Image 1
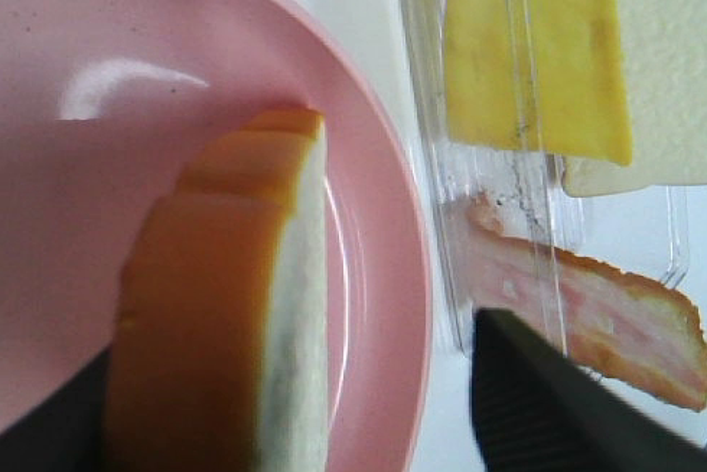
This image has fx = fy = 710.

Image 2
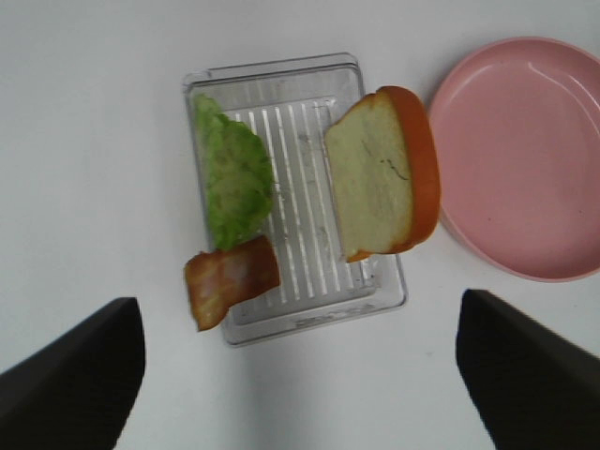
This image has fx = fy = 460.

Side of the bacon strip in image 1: right.
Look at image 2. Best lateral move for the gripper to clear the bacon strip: right.
